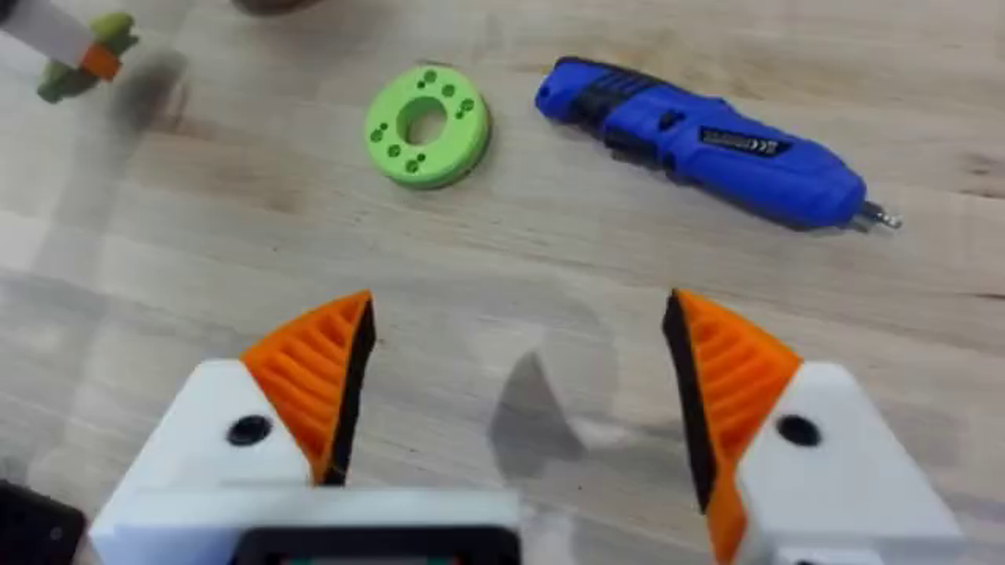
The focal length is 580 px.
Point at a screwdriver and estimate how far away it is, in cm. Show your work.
Location: (679, 131)
Endpoints: (549, 75), (900, 225)
Size in the image = √((900 − 549)² + (225 − 75)²) = 382 px
Real size ≈ 23.3 cm
Depth = focal length × real size ÷ size in the image = 580 × 23.3 ÷ 382 = 35.4 cm
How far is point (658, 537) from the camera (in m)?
0.333
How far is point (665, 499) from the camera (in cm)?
33.7
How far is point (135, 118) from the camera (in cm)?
48.7
